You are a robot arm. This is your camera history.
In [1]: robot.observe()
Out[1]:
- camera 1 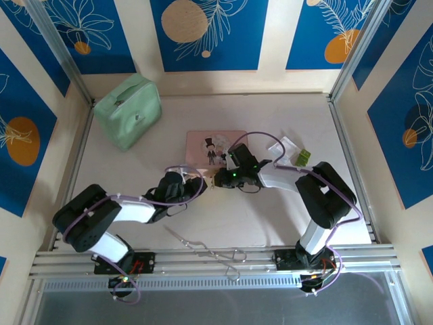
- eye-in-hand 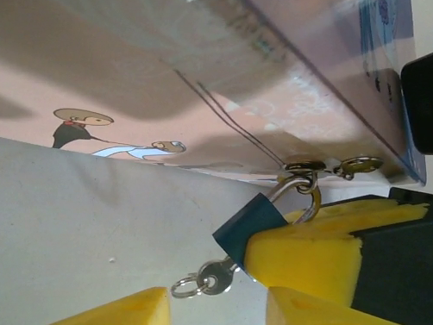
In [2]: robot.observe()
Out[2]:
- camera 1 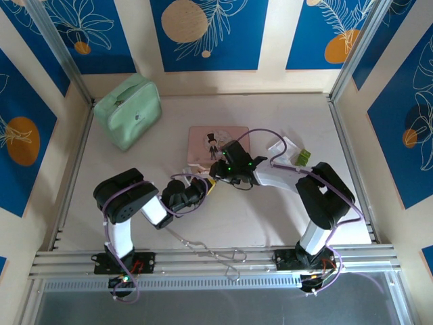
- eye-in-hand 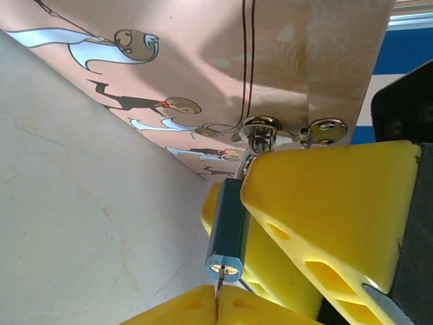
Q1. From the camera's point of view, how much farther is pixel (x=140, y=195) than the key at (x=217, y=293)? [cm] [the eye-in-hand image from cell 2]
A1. 6.5 cm

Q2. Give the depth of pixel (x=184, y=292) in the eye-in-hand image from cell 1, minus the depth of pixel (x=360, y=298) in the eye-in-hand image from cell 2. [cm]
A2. 7.1 cm

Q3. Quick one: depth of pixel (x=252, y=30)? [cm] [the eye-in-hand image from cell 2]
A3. 7.2 cm

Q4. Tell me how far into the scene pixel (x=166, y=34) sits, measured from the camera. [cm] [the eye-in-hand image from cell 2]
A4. 7.5 cm

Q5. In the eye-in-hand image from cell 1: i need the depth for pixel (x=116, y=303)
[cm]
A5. 7.9 cm

